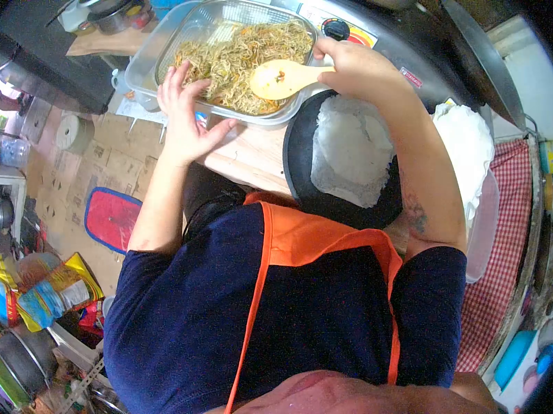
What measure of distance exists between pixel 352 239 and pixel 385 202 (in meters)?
0.23

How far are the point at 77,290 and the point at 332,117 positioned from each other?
1274 mm

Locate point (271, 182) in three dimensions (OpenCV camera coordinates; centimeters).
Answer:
(-0.9, -4.5, 39.3)

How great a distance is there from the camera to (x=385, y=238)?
23.5cm

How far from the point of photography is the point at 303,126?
377mm

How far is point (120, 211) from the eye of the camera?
2.940ft

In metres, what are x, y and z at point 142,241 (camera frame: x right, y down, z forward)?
(-0.213, 0.055, 0.289)

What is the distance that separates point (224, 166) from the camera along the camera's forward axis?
1.244 ft

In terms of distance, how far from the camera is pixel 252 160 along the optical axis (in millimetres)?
386

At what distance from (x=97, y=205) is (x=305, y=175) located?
44.60 inches

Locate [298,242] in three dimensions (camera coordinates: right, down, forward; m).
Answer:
(0.027, 0.044, 0.260)

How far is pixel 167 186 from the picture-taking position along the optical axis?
0.29 metres

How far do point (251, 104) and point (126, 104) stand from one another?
40.77 inches

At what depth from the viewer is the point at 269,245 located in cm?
25.2

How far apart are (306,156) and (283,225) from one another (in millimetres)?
163

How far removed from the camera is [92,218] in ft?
2.75

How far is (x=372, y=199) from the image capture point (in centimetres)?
41.0
